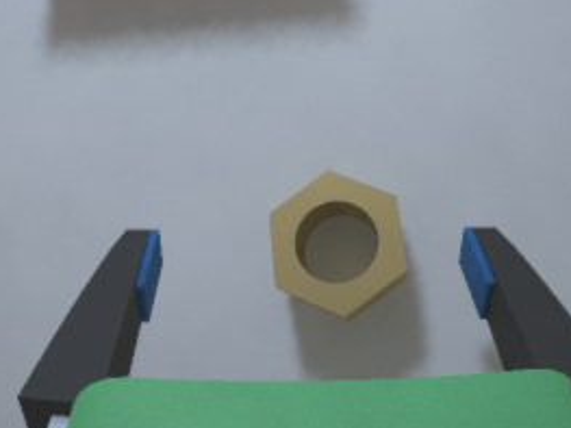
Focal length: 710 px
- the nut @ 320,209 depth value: 21.5 cm
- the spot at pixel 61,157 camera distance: 25.1 cm
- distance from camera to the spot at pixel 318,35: 24.4 cm
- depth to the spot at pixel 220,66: 24.8 cm
